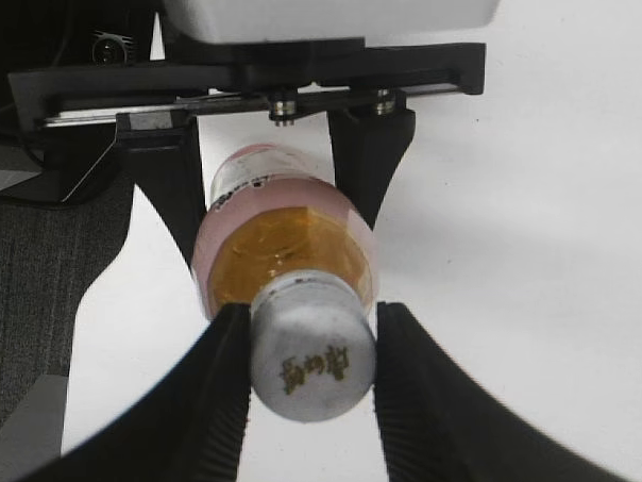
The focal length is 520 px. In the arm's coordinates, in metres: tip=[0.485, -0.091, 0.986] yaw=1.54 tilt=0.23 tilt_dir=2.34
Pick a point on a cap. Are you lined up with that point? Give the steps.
Cap: at (313, 361)
Spot straight below the gripper: (315, 344)
Offset right in the image ≈ -0.002 m
Offset up in the image ≈ 0.000 m
Image right, in the arm's axes = (cos(yaw), sin(yaw)) = (cos(1.54), sin(1.54)) = (0.031, 1.000)
Image up, in the arm's axes = (-sin(yaw), cos(yaw)) = (-1.000, 0.031)
Move = offset right × image right + offset up × image up = -0.002 × (0.031, 1.000) + 0.000 × (-1.000, 0.031) = (0.000, -0.002) m
New position = tip + move = (0.485, -0.091) + (0.000, -0.002) = (0.485, -0.093) m
Distance to move = √(0.000² + (-0.002)²) = 0.002 m
Lined up (within 0.02 m)? 0.002 < 0.02, so yes
